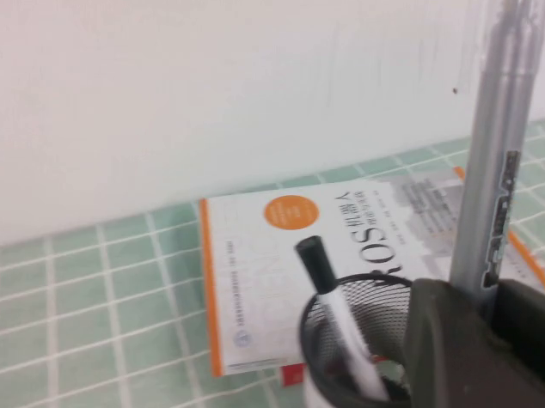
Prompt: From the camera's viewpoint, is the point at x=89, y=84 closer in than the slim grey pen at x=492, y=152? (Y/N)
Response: N

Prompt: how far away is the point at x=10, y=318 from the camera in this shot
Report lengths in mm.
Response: 424 millimetres

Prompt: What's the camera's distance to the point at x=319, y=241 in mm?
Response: 287 millimetres

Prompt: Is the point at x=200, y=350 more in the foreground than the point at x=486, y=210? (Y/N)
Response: N

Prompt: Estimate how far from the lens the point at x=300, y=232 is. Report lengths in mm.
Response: 446 millimetres

